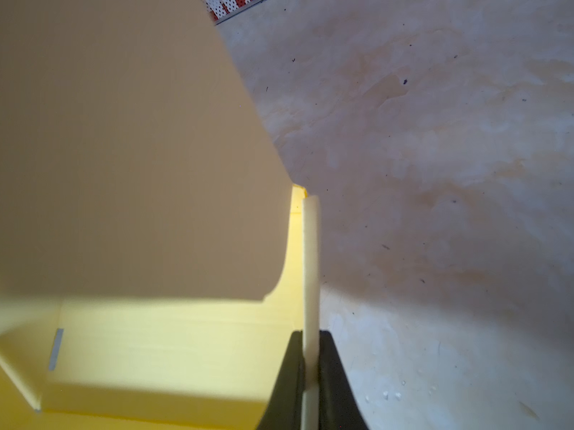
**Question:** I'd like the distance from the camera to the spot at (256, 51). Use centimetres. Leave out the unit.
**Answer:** 36

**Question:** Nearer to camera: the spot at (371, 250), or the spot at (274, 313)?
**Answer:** spot at (274, 313)

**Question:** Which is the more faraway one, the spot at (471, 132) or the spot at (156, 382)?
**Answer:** spot at (471, 132)

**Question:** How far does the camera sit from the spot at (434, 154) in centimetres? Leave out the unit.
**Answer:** 18

